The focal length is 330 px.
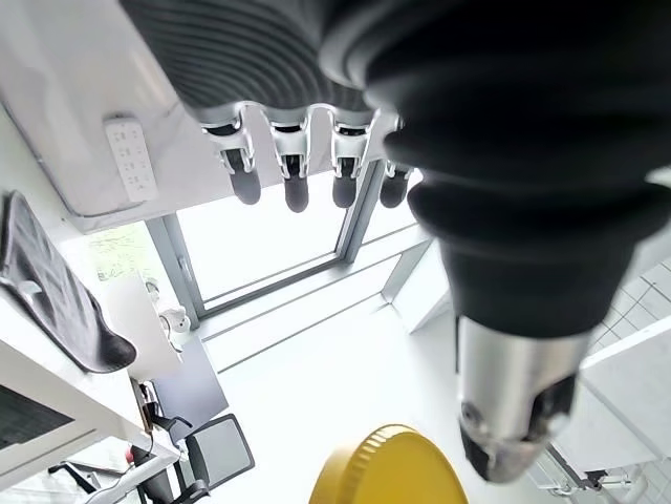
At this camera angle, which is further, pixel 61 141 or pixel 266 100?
pixel 61 141

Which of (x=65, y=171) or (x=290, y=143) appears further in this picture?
(x=65, y=171)

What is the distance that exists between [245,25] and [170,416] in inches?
55.20

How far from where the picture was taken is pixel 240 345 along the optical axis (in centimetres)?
239.0

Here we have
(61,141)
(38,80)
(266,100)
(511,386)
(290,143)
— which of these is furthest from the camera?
(61,141)

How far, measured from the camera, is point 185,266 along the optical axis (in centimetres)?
167.9

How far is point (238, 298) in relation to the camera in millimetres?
2263

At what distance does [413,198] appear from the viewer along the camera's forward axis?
68mm

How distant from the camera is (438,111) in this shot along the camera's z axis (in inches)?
2.17

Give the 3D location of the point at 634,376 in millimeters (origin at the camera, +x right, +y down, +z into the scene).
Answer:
(1157, 410, 1276)

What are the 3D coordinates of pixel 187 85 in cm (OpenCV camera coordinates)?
(-4.1, -4.9, 8.7)

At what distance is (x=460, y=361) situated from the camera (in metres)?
0.079

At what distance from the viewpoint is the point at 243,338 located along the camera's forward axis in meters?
2.424

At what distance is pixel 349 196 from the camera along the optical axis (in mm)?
191

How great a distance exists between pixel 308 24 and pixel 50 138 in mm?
867

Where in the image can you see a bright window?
(267, 246)

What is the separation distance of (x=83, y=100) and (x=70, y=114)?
40 mm

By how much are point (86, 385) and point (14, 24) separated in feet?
1.956
